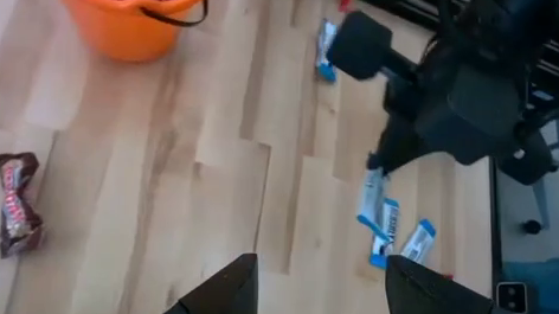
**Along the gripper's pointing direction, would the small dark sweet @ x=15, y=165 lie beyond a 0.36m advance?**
Nope.

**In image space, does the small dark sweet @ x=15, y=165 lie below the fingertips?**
Nope.

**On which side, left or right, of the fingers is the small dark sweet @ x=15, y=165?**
Left for the small dark sweet @ x=15, y=165.

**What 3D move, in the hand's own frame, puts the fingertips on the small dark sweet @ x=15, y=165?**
The gripper should go 0.266m left, 0.032m down and 0.248m forward.

